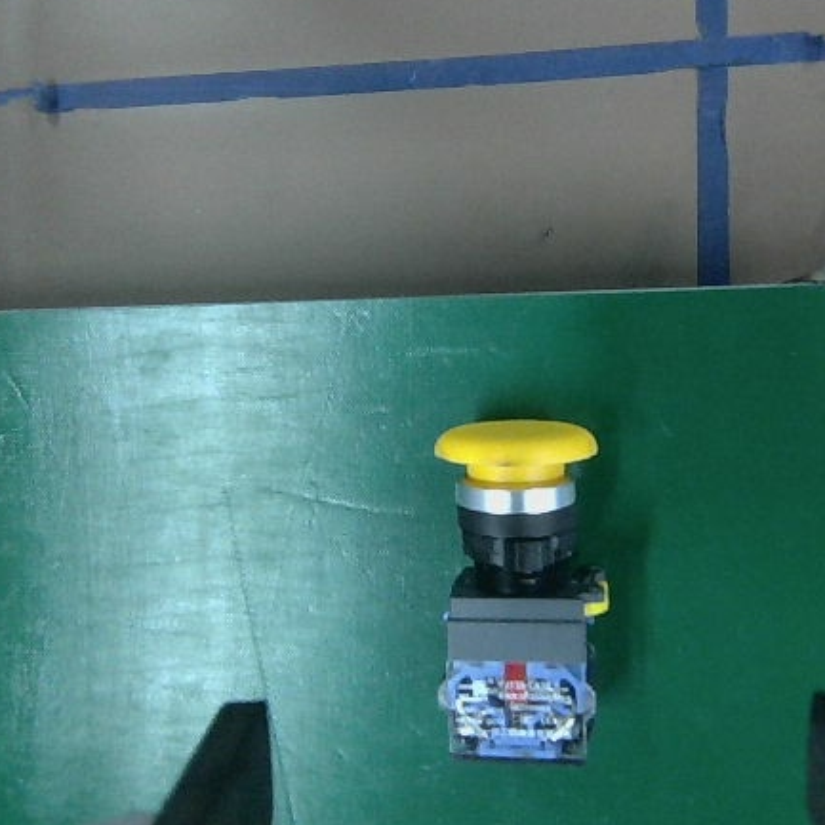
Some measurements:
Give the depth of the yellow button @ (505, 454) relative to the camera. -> 8.3in
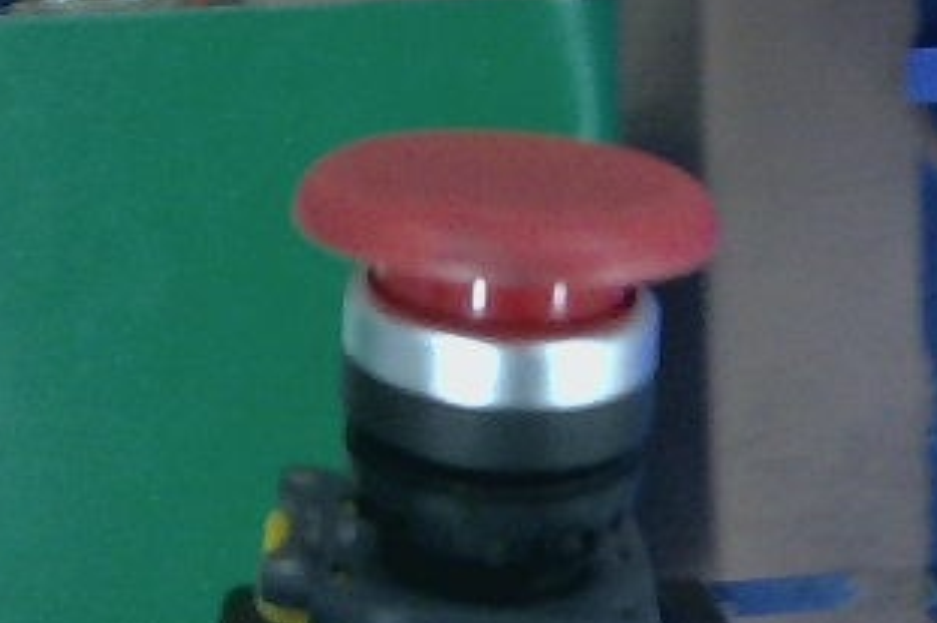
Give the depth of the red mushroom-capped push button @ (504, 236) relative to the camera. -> 5.1in
